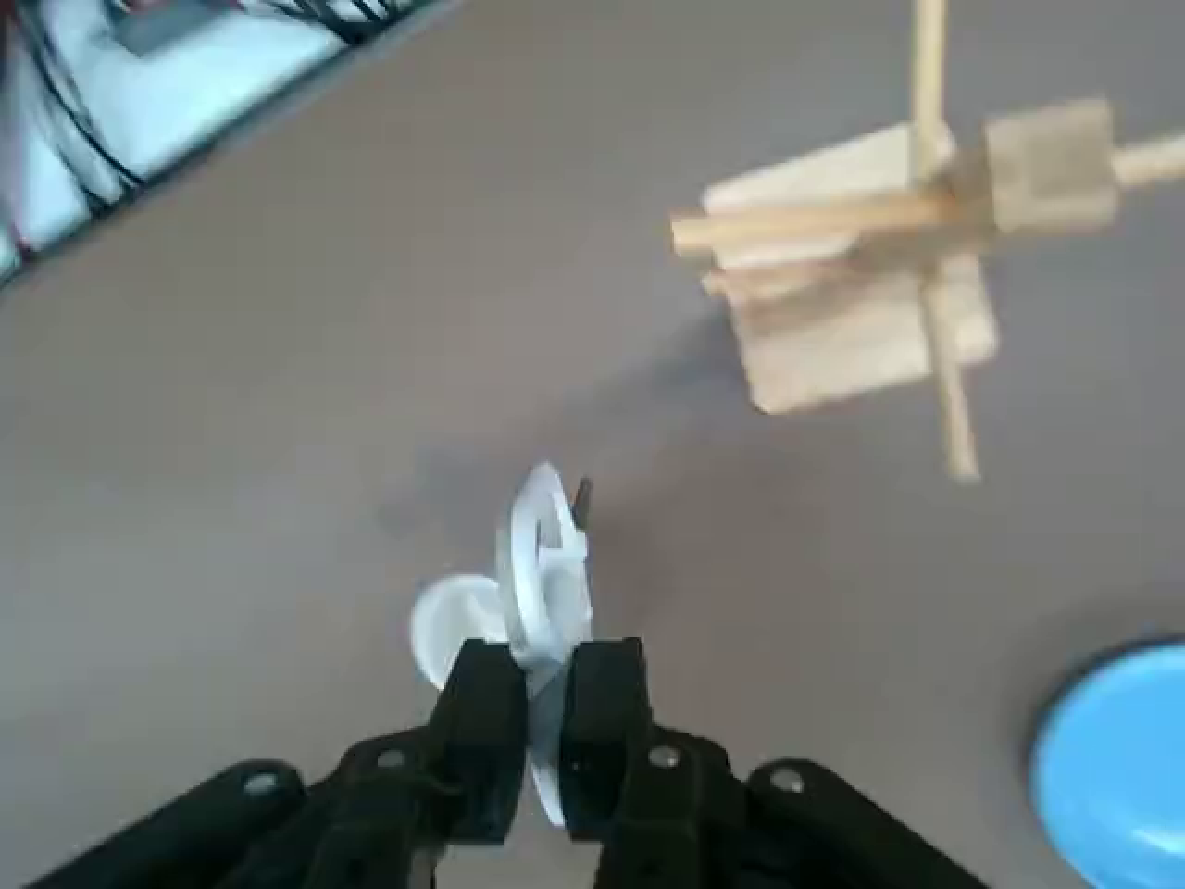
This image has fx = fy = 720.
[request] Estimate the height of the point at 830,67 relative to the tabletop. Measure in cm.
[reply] 0.0 centimetres.
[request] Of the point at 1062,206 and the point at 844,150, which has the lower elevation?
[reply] The point at 844,150.
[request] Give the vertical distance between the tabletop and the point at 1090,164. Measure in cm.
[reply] 33.5 centimetres.
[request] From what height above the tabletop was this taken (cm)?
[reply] 52.3 centimetres.
